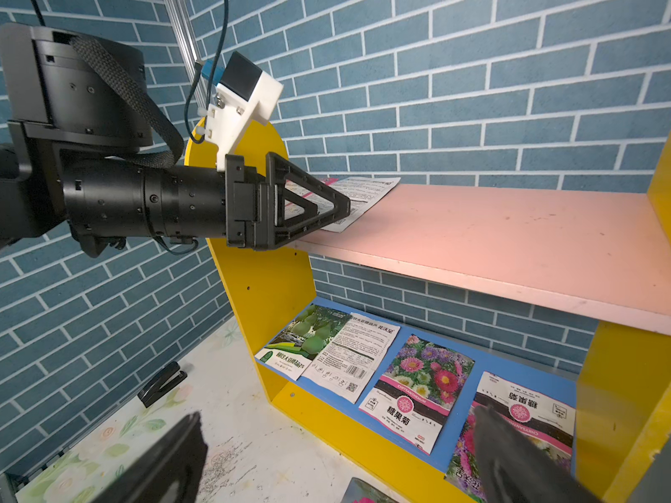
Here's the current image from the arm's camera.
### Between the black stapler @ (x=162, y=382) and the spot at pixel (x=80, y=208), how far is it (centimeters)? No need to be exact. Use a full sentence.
The black stapler @ (x=162, y=382) lies at a distance from the spot at pixel (x=80, y=208) of about 63 cm.

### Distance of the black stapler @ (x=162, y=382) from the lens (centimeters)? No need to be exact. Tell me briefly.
The black stapler @ (x=162, y=382) sits 67 cm from the camera.

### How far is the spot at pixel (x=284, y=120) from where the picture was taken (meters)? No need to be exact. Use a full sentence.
The spot at pixel (x=284, y=120) lies at roughly 0.71 m from the camera.

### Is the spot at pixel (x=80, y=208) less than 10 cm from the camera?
No

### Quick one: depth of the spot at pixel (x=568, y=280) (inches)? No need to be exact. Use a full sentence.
The spot at pixel (x=568, y=280) has a depth from the camera of 8 in.

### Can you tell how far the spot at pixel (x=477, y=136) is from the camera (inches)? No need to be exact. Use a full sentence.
Measured from the camera, the spot at pixel (x=477, y=136) is 20 in away.

